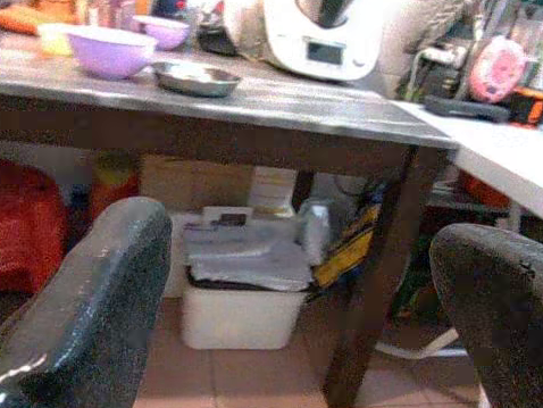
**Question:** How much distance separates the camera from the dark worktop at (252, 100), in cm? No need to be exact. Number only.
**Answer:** 78

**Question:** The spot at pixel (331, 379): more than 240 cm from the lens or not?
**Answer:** No

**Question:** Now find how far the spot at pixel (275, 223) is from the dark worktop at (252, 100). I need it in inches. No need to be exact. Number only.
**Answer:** 23

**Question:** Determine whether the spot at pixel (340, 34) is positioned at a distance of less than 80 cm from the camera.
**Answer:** No

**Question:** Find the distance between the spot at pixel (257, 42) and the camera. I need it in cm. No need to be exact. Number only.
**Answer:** 128

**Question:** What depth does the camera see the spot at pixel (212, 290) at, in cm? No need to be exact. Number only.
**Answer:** 112

